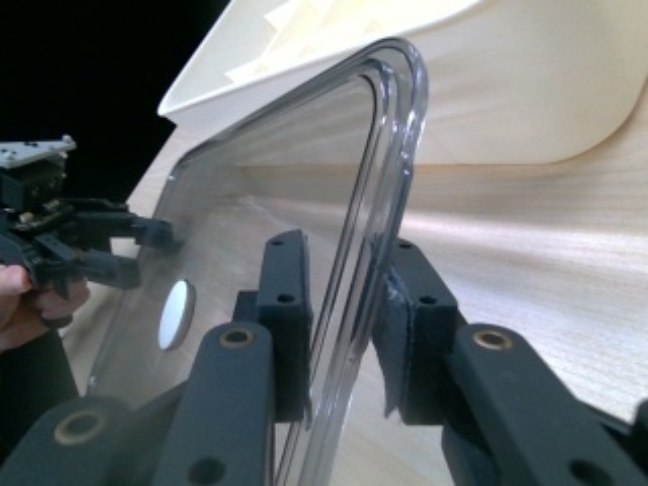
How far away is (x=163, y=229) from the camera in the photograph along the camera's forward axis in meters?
0.338

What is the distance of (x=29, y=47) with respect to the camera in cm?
105.2

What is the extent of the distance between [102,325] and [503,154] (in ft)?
1.269

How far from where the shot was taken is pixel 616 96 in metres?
0.144

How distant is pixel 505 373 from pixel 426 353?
0.015m

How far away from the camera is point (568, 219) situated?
0.151 meters

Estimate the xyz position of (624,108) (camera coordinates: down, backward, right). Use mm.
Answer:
(-44, -149, 98)

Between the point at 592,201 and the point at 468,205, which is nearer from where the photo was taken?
the point at 592,201

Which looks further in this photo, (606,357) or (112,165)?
(112,165)

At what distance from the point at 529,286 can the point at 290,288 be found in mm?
98

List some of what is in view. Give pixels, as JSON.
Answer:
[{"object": "knob", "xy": [177, 312]}]

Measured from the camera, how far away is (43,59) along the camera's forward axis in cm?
106.8

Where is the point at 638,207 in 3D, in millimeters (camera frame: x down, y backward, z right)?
(-11, -138, 95)

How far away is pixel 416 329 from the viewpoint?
7.6 centimetres

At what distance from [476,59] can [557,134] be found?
0.142 feet

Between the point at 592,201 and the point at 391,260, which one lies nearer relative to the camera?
the point at 391,260

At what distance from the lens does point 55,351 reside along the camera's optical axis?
42.9cm

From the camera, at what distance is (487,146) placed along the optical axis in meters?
0.168
